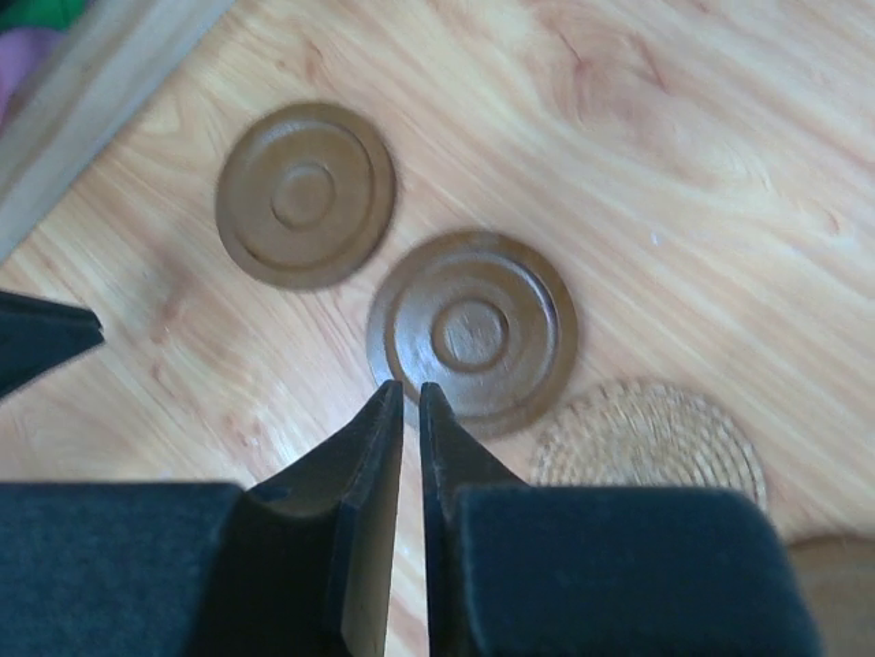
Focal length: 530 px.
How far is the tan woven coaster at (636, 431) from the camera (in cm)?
24.2
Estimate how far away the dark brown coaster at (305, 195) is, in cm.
30.8
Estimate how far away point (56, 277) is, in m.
0.349
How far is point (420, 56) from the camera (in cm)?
30.3
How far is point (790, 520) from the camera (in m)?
0.241
